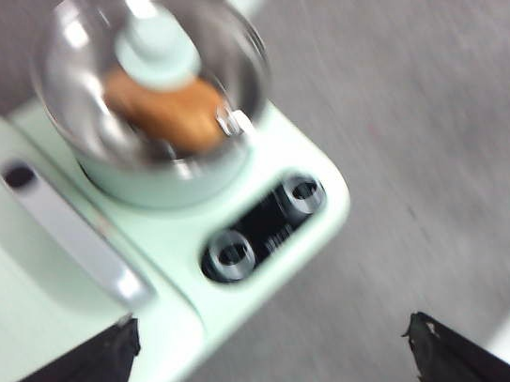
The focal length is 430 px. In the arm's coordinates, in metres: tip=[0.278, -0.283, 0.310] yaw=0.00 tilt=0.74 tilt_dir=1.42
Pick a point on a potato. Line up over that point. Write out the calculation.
Potato: at (166, 111)
Where the gripper would land: (234, 372)
Gap right in the picture ≈ -0.059 m
Gap up in the picture ≈ 0.164 m
Picture right, in the arm's axes = (cos(yaw), sin(yaw)) = (cos(0.00), sin(0.00)) = (1.000, 0.000)
Picture up, in the arm's axes = (-sin(yaw), cos(yaw)) = (0.000, 1.000)
Move = gap right × picture right + gap up × picture up = -0.059 × (1.000, 0.000) + 0.164 × (0.000, 1.000) = (-0.059, 0.164) m
Goal = tip + move = (0.278, -0.283) + (-0.059, 0.164) = (0.219, -0.119) m
Length of the move = √((-0.059)² + 0.164²) = 0.174 m
Lined up before the move (within 0.02 m)? 0.174 ≥ 0.02, so no
